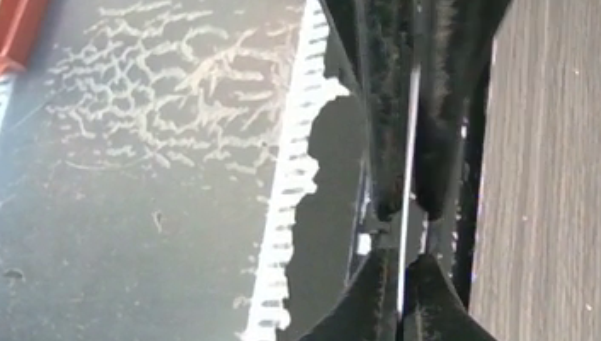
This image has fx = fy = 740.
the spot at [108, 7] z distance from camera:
64.2 centimetres
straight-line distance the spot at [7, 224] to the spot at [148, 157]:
16.1 centimetres
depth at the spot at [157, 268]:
48.3 centimetres
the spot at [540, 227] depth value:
32.6 centimetres
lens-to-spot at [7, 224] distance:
61.8 centimetres
